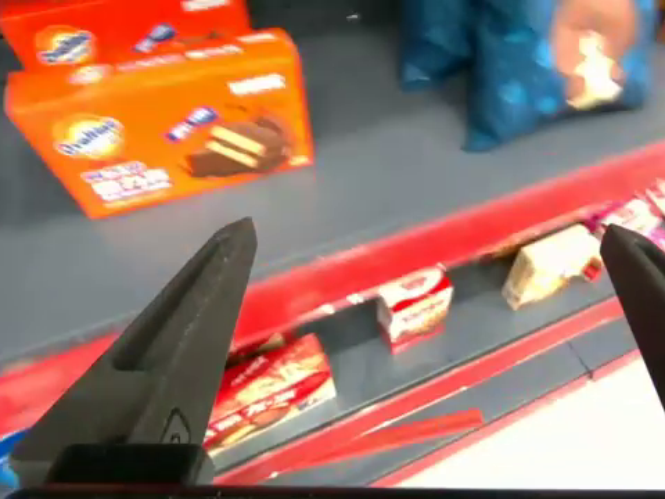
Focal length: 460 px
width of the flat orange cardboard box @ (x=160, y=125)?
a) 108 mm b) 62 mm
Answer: a
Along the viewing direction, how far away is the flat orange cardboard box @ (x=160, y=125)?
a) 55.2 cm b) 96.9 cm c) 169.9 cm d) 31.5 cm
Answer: d
